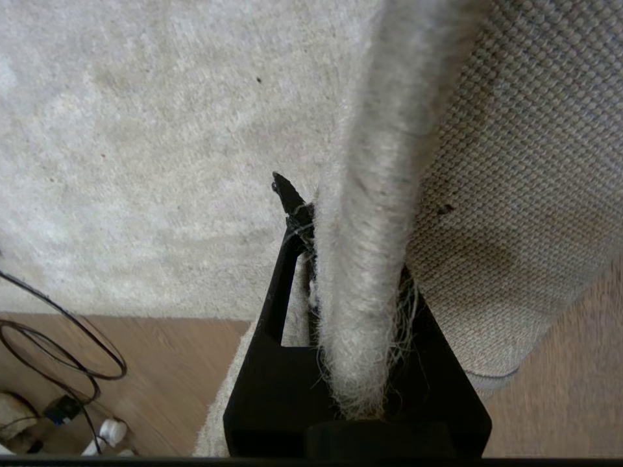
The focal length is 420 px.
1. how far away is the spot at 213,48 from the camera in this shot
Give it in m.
0.281 m, roughly.
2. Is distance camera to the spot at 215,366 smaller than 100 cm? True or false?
True.
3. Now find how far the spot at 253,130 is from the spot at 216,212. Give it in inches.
3.7 in or so.
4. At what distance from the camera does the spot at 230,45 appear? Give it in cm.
I'd estimate 27.5 cm.
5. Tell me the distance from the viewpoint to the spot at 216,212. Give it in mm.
I'd say 372 mm.
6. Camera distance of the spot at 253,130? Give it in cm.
30.9 cm, roughly.
